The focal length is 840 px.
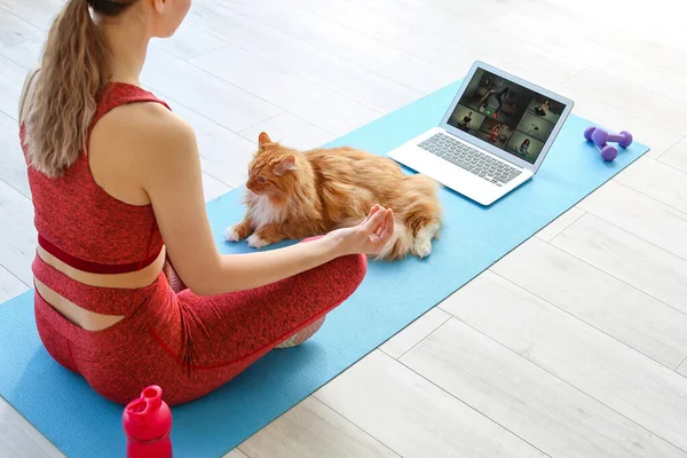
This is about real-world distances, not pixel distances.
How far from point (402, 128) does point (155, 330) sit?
1.44 m

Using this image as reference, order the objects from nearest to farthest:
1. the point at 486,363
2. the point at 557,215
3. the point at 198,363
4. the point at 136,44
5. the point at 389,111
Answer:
the point at 136,44 → the point at 198,363 → the point at 486,363 → the point at 557,215 → the point at 389,111

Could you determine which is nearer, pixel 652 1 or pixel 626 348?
pixel 626 348

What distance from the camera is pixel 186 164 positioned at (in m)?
1.32

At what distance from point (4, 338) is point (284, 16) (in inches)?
78.9

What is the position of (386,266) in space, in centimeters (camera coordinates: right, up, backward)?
(11, -10, -217)

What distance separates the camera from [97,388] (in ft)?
5.36

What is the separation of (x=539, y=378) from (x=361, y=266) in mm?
516

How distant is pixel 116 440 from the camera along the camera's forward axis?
5.29ft

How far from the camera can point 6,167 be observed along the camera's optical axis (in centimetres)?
240

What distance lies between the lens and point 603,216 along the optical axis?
2441 millimetres

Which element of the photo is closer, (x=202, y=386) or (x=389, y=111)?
(x=202, y=386)

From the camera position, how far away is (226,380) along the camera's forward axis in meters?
1.71

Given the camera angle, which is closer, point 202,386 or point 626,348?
point 202,386

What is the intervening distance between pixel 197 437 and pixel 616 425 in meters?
0.88

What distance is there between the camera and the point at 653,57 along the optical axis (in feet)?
11.2

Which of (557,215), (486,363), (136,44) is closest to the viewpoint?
(136,44)

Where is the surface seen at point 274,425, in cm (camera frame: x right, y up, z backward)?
(-14, -40, -169)

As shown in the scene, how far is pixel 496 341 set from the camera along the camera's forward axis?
1.97 metres

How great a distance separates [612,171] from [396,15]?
1.31m

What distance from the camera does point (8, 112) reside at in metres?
2.65

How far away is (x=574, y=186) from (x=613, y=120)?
0.51m

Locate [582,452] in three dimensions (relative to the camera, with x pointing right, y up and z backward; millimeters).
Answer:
(487, -457, -1709)
